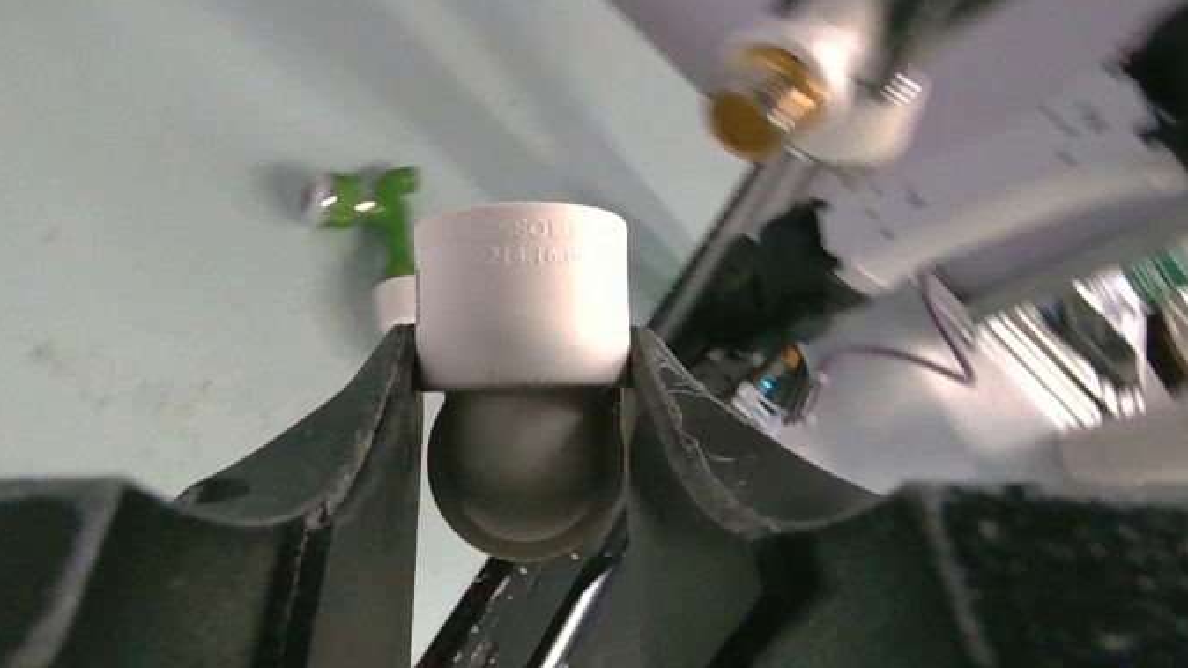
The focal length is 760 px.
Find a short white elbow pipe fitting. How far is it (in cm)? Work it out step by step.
Position in the image: (522, 263)
Edge pixels: (520, 203), (527, 559)
Span in pixels = sqrt((527 - 520)^2 + (559 - 203)^2) = 356 px
Real span ≈ 5.8 cm
Distance = focal length * real span / span in pixels = 760 * 5.8 / 356 = 12.4 cm
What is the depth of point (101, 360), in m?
0.418
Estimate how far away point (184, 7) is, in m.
0.545
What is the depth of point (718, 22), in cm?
83.8
